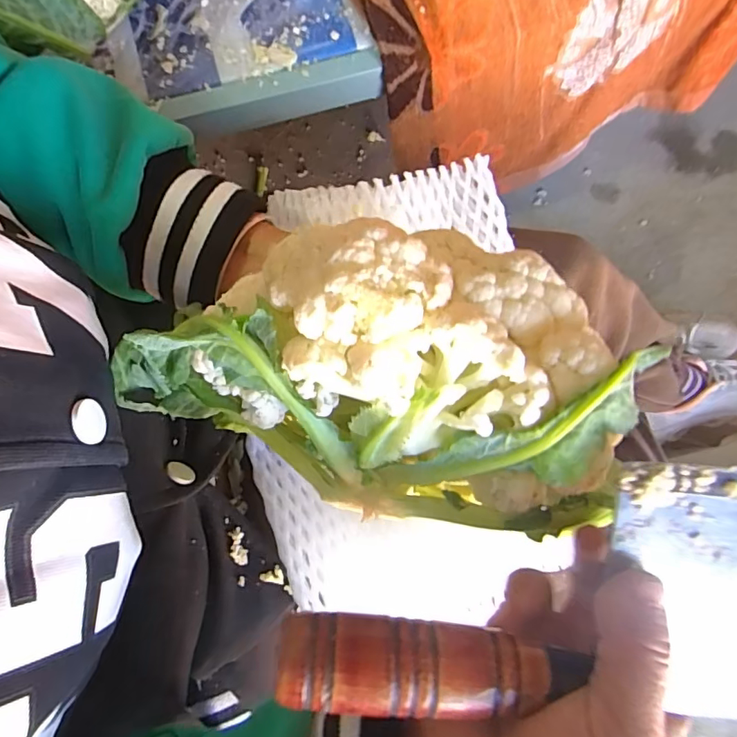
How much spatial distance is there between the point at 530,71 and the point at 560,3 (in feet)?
0.21

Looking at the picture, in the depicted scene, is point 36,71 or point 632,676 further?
point 36,71

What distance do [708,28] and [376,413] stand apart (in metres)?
0.57

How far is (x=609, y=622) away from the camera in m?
0.16

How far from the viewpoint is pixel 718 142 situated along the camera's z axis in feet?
2.88

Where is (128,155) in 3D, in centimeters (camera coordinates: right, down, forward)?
(-12.3, -10.9, 25.9)

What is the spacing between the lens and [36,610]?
16.6 centimetres

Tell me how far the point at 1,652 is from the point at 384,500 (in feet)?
0.46

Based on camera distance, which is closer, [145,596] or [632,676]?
[632,676]

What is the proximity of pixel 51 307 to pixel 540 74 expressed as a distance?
1.652ft

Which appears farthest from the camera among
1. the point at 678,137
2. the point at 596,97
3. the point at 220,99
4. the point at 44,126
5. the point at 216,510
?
the point at 678,137

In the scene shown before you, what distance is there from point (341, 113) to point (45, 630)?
453 millimetres

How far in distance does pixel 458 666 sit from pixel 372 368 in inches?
3.83

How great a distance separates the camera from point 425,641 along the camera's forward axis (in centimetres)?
16.4

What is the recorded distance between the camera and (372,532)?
1.014 feet

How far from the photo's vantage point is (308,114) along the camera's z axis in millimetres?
461

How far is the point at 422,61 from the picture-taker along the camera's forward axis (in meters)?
0.43

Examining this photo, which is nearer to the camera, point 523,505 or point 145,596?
point 523,505

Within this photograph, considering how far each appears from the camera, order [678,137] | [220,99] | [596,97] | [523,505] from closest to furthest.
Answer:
[523,505] < [220,99] < [596,97] < [678,137]

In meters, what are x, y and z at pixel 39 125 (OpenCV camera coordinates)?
(-0.161, -0.118, 0.246)

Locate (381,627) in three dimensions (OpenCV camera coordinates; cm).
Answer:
(0.4, 8.6, 16.8)

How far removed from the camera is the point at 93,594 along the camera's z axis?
18.6cm

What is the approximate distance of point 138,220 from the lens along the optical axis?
264mm
